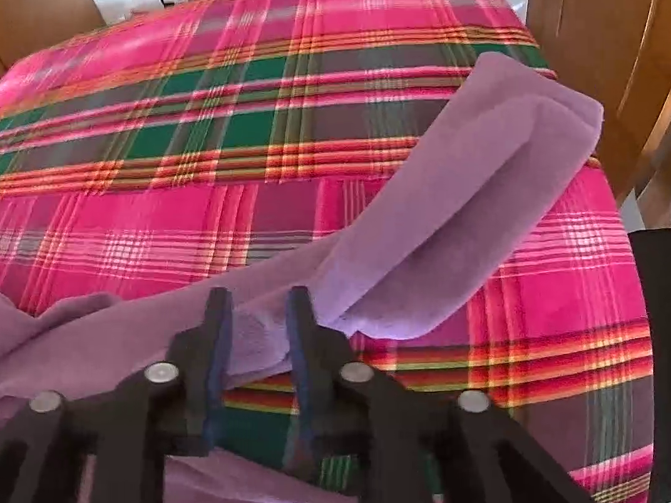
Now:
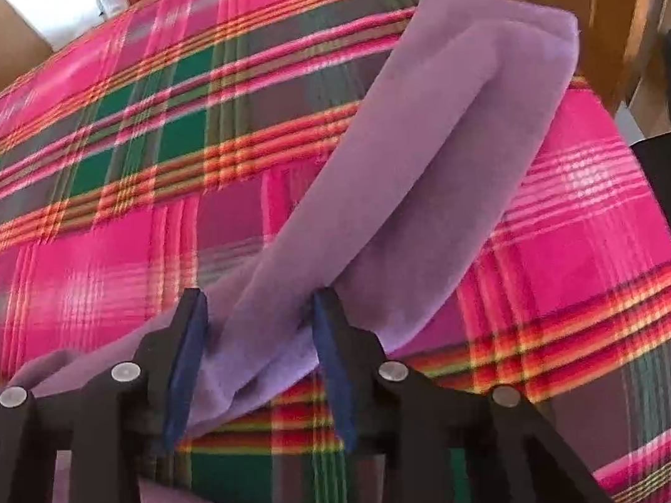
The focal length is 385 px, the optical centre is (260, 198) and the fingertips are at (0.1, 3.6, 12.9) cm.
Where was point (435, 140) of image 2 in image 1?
[470, 187]
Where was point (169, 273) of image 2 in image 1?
[221, 244]
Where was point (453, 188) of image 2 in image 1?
[475, 228]
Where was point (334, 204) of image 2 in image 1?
[380, 221]
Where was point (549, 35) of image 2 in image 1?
[578, 119]
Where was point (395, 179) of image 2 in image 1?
[432, 212]
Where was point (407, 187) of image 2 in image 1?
[441, 222]
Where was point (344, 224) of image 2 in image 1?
[386, 239]
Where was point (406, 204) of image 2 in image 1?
[437, 233]
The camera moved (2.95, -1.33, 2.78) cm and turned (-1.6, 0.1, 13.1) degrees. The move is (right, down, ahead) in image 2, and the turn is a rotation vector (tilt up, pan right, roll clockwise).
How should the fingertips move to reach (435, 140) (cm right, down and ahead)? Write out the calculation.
In image 1: (470, 187)
Lens distortion: too large to triangulate
Depth ≈ 14.3 cm
Right of the camera ≈ 7.1 cm
Down from the camera ≈ -2.4 cm
Offset = (right, down, depth) - fingertips = (7.1, -2.4, 14.3) - (0.1, 3.6, 12.9) = (7.0, -6.0, 1.4) cm
Would the fingertips close on that exact spot? no
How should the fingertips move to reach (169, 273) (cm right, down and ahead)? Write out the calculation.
In image 1: (221, 244)
Lens distortion: small
Corrected for the turn = (221, 244) rotated by (1.6, -0.1, -13.1) degrees = (231, 241)
Shift in x = 231 - 169 = 62 px
Pixels from centre = 231 - 260 = -29 px
Depth = (focal length × move right - pixels from centre × move ahead) / shift = (385 × 2.95 - (-29) × 2.78) / 62 = (1135.75 - (-80.62)) / 62 = 1216.37 / 62 = 19.6 cm
Right of the camera ≈ -4.8 cm
Down from the camera ≈ 4.0 cm
Offset = (right, down, depth) - fingertips = (-4.8, 4.0, 19.6) - (0.1, 3.6, 12.9) = (-4.9, 0.4, 6.7) cm
Would the fingertips close on that exact spot? no
